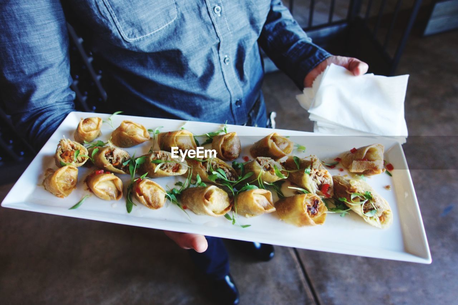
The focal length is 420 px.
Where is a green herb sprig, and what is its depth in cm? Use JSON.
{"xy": [132, 179], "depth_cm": 42.9}
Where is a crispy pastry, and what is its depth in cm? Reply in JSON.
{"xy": [357, 201], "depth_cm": 39.6}
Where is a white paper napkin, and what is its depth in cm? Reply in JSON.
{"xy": [356, 103], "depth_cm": 47.2}
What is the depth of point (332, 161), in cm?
44.0
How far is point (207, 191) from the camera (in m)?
0.402
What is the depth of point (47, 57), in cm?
41.2
